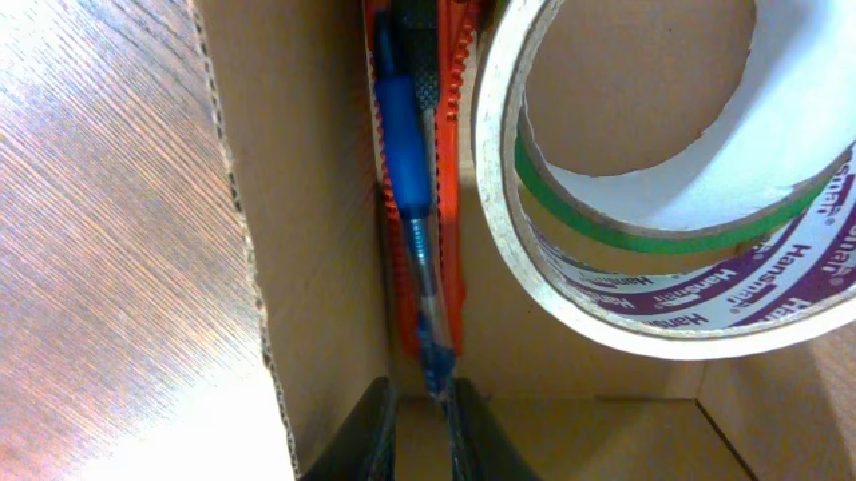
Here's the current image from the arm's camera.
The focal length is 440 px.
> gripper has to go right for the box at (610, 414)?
yes
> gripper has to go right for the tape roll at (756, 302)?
yes
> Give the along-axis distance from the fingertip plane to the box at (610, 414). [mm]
62 millimeters
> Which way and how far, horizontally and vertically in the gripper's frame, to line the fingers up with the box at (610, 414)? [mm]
right by 77 millimeters; down by 70 millimeters
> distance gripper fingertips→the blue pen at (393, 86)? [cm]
7.9 centimeters
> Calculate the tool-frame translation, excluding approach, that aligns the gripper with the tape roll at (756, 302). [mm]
right by 71 millimeters; up by 21 millimeters
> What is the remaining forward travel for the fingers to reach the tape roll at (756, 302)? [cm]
0.6 centimeters
